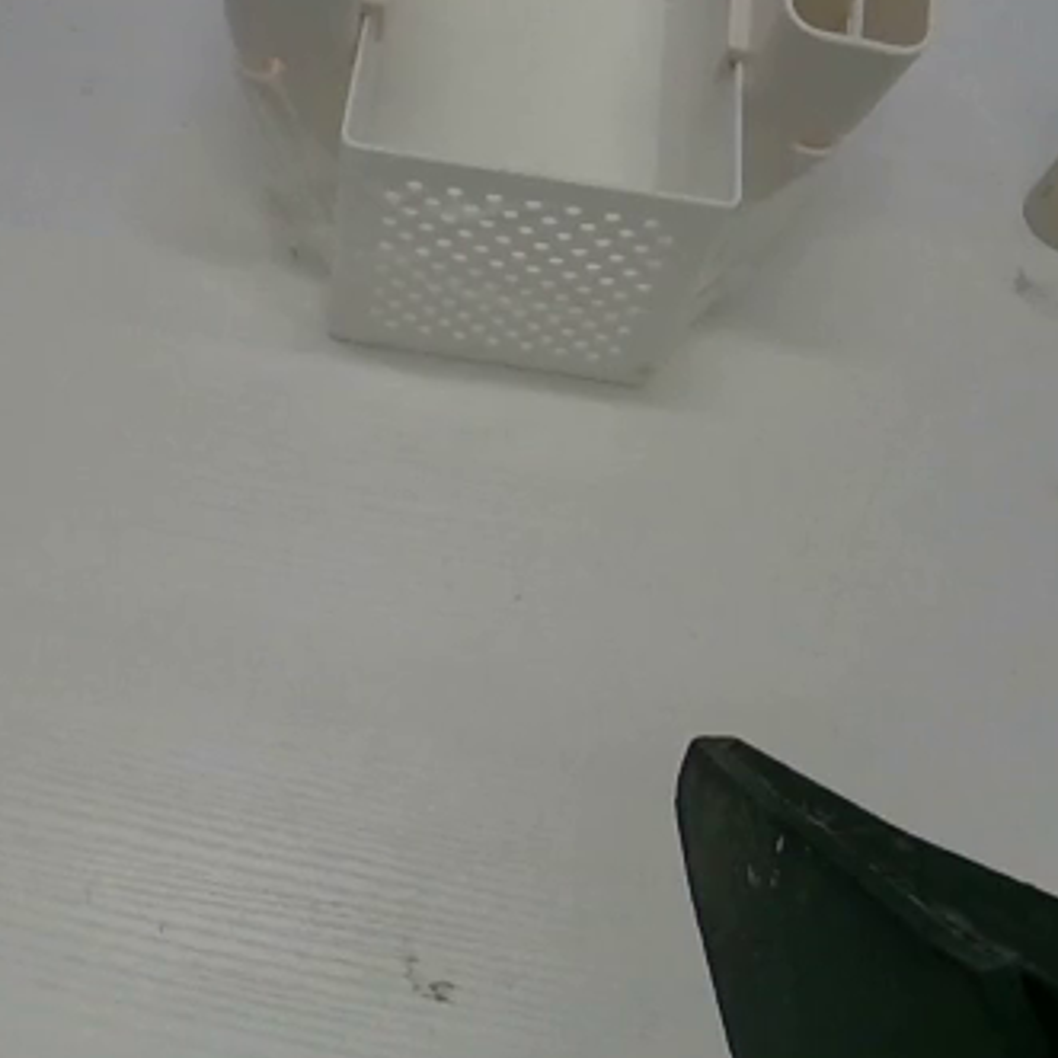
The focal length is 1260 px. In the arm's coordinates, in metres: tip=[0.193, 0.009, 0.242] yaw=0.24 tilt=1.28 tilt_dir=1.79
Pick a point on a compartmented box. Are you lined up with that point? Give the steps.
Compartmented box: at (544, 52)
Spot straight below the gripper: (286, 981)
Offset right in the picture ≈ 0.095 m
Offset up in the picture ≈ 0.359 m
Picture right, in the arm's axes = (cos(yaw), sin(yaw)) = (cos(0.24), sin(0.24)) = (0.971, 0.238)
Picture up, in the arm's axes = (-sin(yaw), cos(yaw)) = (-0.238, 0.971)
Move = offset right × picture right + offset up × picture up = 0.095 × (0.971, 0.238) + 0.359 × (-0.238, 0.971) = (0.007, 0.371) m
Target = tip + move = (0.193, 0.009) + (0.007, 0.371) = (0.200, 0.380) m
Distance to move = √(0.007² + 0.371²) = 0.371 m
Lined up (within 0.02 m)? 0.371 ≥ 0.02, so no
